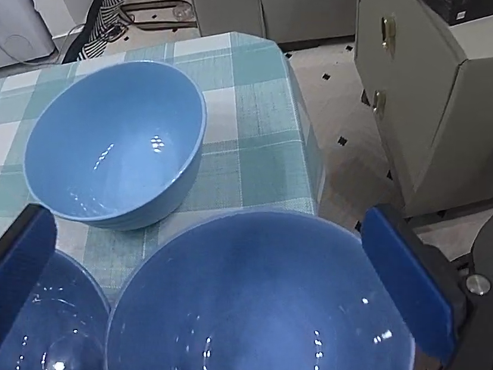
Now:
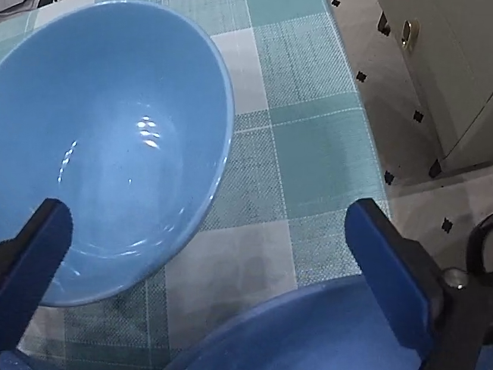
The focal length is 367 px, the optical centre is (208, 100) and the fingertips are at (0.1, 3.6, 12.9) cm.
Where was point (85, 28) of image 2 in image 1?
[121, 75]
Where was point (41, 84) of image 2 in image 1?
[87, 108]
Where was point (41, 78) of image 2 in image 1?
[85, 108]
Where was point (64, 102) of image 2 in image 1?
[101, 123]
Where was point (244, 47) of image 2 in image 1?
[226, 99]
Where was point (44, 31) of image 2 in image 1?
[89, 77]
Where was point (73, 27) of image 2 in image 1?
[110, 76]
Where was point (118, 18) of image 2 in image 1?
[142, 73]
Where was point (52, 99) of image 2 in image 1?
[93, 119]
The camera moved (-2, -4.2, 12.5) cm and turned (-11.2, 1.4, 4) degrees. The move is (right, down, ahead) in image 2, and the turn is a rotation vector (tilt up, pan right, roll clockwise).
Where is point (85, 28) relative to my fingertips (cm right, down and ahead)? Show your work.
Same point in image 1: (121, 75)
Lens distortion: too large to triangulate
Depth by eye ≈ 21.7 cm
Right of the camera ≈ -7.7 cm
Down from the camera ≈ -4.5 cm
From the fingertips = (right, down, depth) - fingertips = (-7.7, -4.5, 21.7) - (0.1, 3.6, 12.9) = (-7.8, -8.1, 8.8) cm
Between the fingers? no
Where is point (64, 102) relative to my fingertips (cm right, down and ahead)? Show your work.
Same point in image 1: (101, 123)
Lens distortion: small
Corrected for the turn = (101, 123) rotated by (11.2, -1.4, -4) degrees = (90, 59)
Parallax in y = 59 - 102 = -43 px
Pixels from centre = 59 - 100 = -41 px
Depth = (focal length × move down - pixels from centre × move ahead) / parallax = (367 × (-4.2) - (-41) × 12.5) / (-43) = (-1541.4 - (-512.5)) / (-43) = -1028.9 / (-43) = 23.9 cm
Right of the camera ≈ -10.0 cm
Down from the camera ≈ 0.2 cm
From the fingertips = (right, down, depth) - fingertips = (-10.0, 0.2, 23.9) - (0.1, 3.6, 12.9) = (-10.1, -3.4, 11.0) cm
Between the fingers? no
